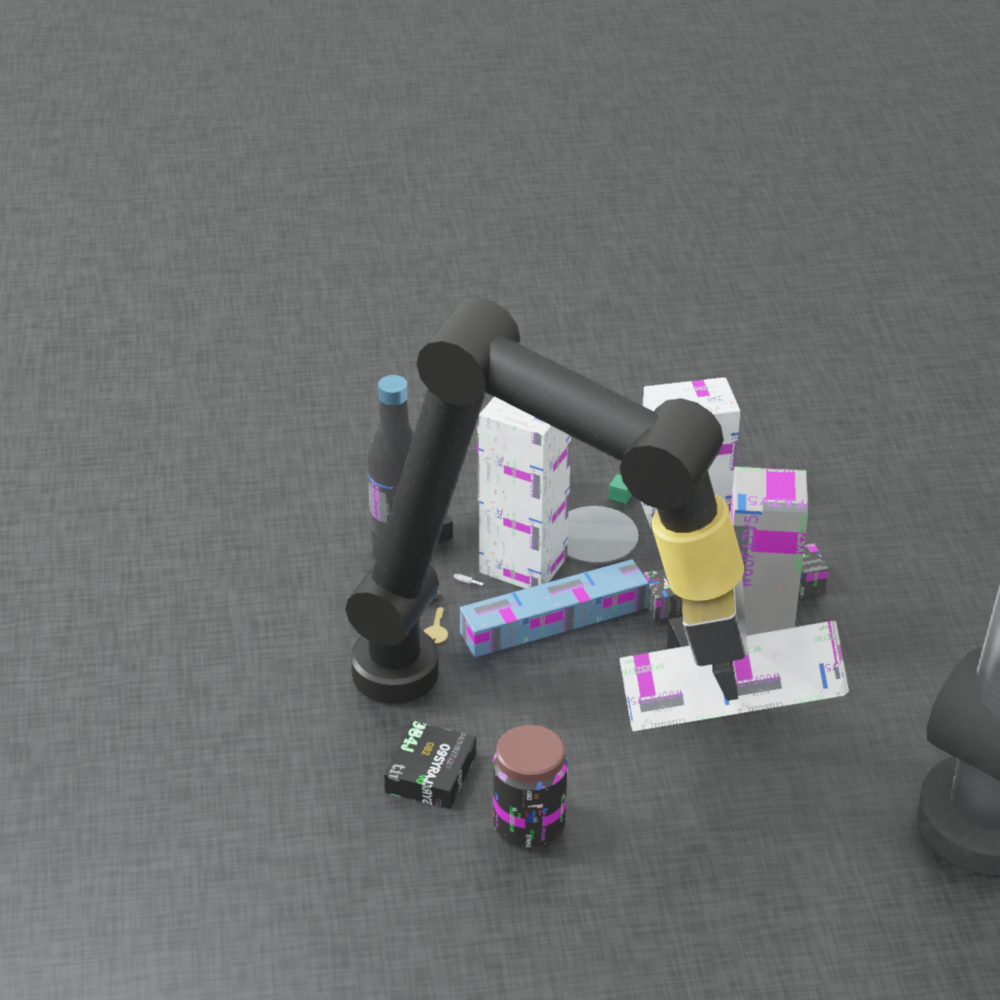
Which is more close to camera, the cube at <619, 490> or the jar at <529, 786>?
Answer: jar
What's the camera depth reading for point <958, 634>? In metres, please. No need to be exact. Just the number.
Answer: 2.4
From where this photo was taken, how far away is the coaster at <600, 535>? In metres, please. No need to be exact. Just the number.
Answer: 2.6
